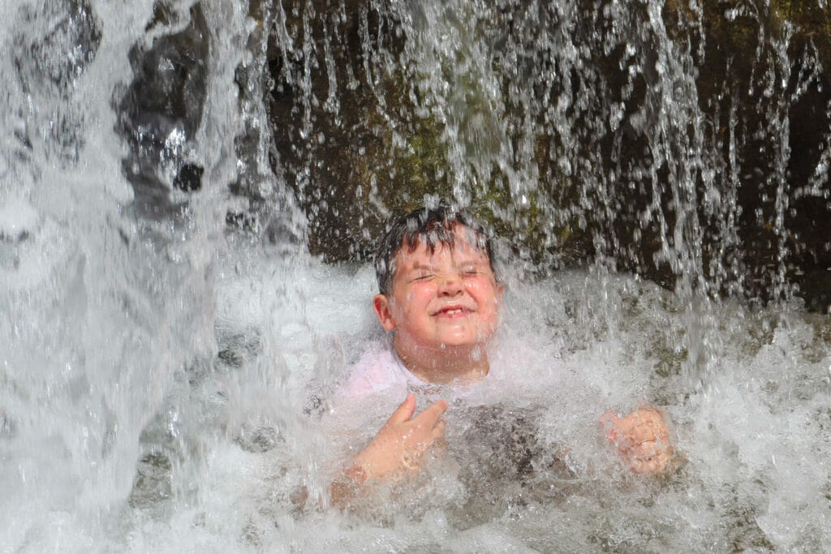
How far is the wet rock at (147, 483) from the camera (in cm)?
287.9
